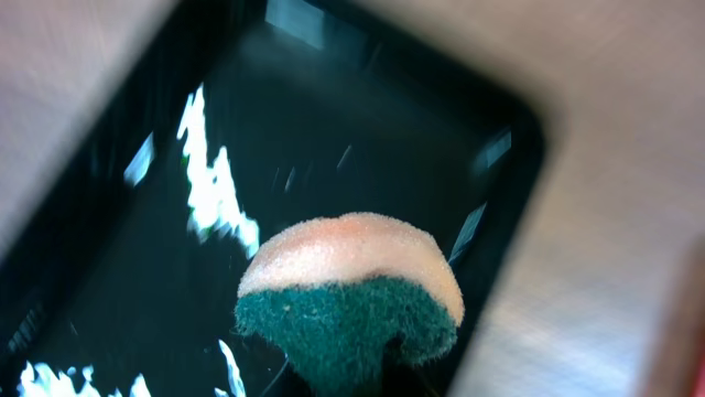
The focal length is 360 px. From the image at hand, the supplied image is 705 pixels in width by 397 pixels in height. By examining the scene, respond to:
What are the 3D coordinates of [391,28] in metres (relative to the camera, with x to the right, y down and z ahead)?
(0.020, -0.092, 0.192)

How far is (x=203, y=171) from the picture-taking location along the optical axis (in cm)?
18.9

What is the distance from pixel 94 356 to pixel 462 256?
196 mm

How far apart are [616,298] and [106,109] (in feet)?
1.025

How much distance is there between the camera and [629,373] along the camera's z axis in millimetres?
212

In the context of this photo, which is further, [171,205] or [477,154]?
[477,154]

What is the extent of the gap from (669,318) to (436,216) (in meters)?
0.164

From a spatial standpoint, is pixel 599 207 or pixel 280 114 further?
pixel 599 207

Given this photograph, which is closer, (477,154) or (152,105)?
(152,105)

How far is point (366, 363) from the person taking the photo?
6.4 cm

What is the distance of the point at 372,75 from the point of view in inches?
8.16

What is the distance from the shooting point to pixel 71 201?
178 millimetres

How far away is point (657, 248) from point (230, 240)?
261mm

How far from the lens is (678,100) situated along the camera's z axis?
24.1 centimetres

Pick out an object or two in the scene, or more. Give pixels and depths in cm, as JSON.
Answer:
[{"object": "glossy black tray", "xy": [364, 131], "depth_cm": 20.4}, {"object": "sponge", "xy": [350, 297], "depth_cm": 6.4}]

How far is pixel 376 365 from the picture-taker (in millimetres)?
63

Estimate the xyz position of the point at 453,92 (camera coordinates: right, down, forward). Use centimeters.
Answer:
(5.5, -5.9, 19.6)

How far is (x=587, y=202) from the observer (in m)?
0.223
